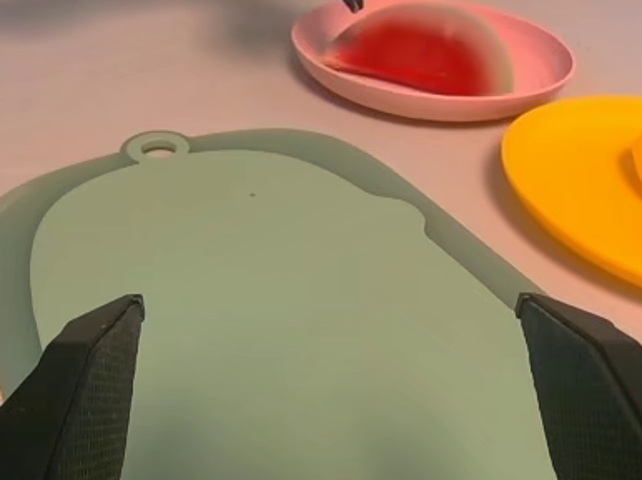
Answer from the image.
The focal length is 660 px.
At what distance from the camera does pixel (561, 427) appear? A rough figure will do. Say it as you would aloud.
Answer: Four inches.
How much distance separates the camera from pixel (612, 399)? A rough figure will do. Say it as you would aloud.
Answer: Four inches.
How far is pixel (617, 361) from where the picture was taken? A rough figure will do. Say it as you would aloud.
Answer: Four inches.
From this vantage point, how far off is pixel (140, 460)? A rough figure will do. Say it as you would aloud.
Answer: Eight inches.
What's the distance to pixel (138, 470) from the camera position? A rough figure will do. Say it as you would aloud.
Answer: Eight inches.
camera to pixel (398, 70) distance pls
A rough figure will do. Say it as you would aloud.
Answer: Eighteen inches.
